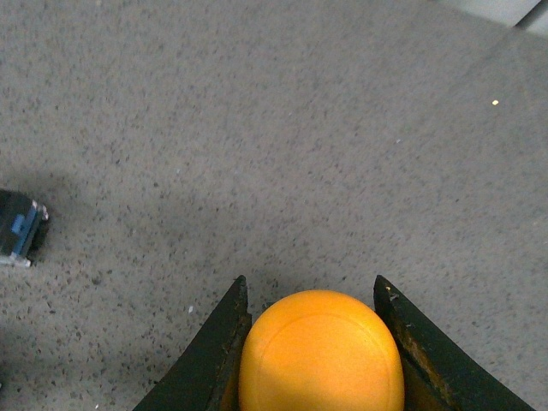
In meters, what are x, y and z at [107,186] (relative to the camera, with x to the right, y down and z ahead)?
(-0.100, -0.015, 0.205)

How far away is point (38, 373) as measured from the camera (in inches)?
6.36

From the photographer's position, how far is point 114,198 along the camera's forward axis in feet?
0.67

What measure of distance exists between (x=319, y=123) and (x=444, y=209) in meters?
0.12

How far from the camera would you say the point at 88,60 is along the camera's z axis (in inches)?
9.38

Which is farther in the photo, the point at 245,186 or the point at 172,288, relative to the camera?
the point at 245,186

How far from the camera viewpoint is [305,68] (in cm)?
29.1

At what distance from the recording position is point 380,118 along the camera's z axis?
11.40 inches

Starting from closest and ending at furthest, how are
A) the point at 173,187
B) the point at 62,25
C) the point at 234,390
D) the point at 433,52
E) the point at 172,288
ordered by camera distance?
the point at 234,390 < the point at 172,288 < the point at 173,187 < the point at 62,25 < the point at 433,52

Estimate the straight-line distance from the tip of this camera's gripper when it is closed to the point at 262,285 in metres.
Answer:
0.11

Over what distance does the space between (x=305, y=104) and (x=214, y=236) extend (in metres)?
0.13

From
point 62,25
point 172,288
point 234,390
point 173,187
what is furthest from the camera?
point 62,25

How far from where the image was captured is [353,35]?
1.073ft

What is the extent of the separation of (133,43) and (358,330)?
0.870ft

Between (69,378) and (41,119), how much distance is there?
0.15 meters

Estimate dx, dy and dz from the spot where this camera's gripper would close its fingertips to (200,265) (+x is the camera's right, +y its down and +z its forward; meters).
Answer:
(-0.052, 0.011, 0.100)

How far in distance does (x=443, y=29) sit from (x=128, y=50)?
329mm

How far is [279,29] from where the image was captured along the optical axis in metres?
0.30

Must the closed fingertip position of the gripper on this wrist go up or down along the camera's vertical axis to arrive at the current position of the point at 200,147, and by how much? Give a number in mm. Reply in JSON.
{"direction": "up", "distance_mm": 64}

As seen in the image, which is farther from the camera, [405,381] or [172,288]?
[172,288]

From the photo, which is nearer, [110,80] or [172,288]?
[172,288]

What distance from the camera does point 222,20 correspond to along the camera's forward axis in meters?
0.29

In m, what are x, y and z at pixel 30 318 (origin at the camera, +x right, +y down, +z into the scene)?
(-0.122, 0.054, 0.169)

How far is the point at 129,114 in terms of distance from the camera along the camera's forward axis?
0.23 meters

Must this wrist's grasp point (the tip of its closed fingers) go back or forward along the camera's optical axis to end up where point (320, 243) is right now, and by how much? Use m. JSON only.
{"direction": "forward", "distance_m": 0.125}

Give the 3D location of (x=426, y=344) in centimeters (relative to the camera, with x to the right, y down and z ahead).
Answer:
(3.1, 2.7, 7.0)

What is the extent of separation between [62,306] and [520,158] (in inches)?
14.85
